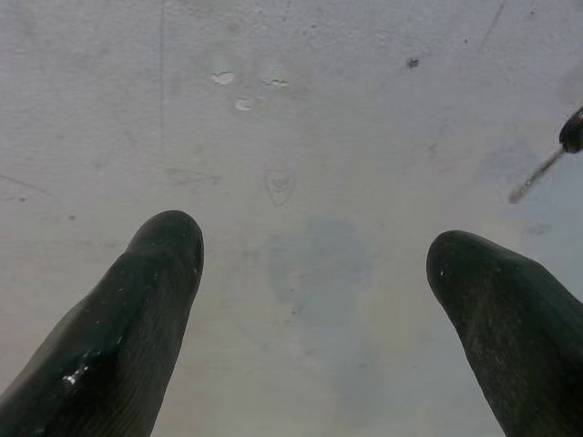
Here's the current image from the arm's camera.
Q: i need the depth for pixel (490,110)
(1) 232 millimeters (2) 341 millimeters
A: 2
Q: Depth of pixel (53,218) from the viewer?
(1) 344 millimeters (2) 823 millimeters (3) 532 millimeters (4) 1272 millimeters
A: 1
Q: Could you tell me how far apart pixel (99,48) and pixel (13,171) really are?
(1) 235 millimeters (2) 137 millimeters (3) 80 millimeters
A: 2
